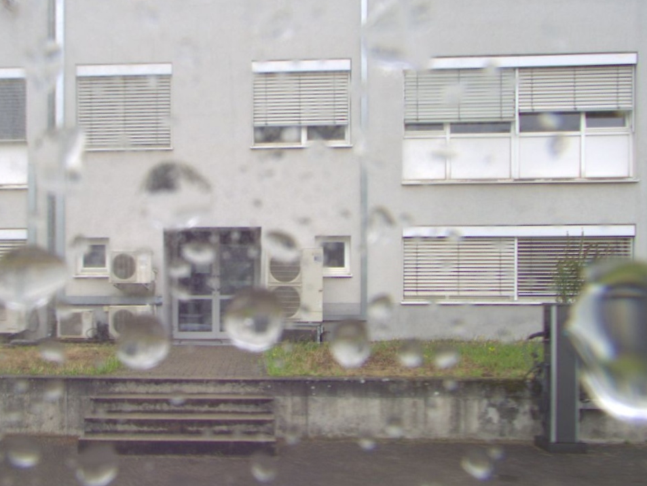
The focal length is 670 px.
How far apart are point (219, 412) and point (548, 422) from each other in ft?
11.1

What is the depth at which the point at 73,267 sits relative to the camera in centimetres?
1244

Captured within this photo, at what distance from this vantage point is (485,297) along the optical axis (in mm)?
13439

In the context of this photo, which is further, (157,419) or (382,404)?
(382,404)

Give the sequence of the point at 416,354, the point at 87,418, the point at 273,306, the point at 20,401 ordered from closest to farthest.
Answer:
1. the point at 87,418
2. the point at 20,401
3. the point at 416,354
4. the point at 273,306

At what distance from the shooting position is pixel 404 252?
1328cm

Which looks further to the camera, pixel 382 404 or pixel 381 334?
pixel 381 334

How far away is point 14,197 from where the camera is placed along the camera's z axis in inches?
489

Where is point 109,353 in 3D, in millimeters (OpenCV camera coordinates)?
(-3280, 1612, 9819)

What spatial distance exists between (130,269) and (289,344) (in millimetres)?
3263

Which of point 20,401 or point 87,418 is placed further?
point 20,401

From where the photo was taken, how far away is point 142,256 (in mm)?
12158

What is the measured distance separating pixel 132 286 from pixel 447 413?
722cm

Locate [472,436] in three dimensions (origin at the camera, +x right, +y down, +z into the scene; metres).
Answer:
(1.60, 2.02, 7.50)

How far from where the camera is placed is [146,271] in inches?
478

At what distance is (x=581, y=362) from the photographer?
7.22 meters

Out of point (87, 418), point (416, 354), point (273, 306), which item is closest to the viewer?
point (87, 418)

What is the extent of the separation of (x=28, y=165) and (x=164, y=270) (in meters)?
3.40

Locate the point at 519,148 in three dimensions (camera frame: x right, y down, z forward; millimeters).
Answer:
(3612, -1681, 13762)

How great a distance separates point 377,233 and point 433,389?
588cm

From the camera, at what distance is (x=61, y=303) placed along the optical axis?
40.3ft

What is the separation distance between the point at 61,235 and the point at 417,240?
6875 mm

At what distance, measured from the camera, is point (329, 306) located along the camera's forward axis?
12.9 meters
